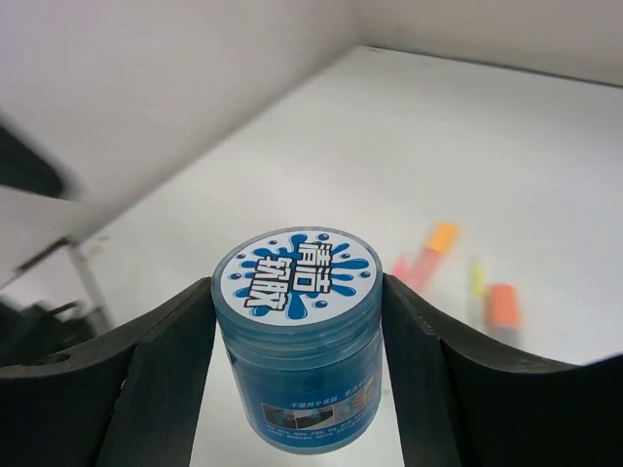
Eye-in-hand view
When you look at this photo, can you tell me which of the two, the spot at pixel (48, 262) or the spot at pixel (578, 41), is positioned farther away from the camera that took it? the spot at pixel (48, 262)
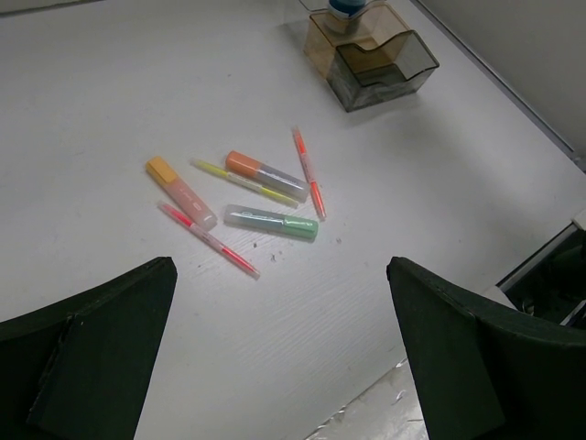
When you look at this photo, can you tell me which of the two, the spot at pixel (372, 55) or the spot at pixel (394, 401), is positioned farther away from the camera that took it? the spot at pixel (372, 55)
